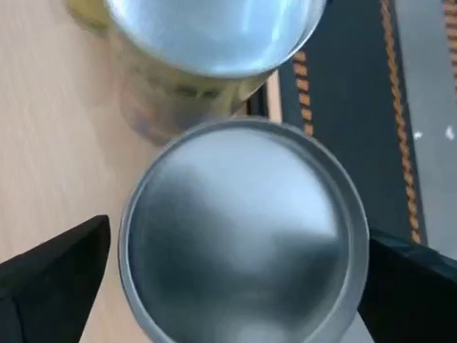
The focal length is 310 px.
(1) how far sideways is the can @ (201, 49) from the tool tip
Solution: 0.8 cm left
(2) What's the vertical misalignment between the gripper heading and the can @ (201, 49), seen in the wrist cam?
Solution: 5.8 cm up
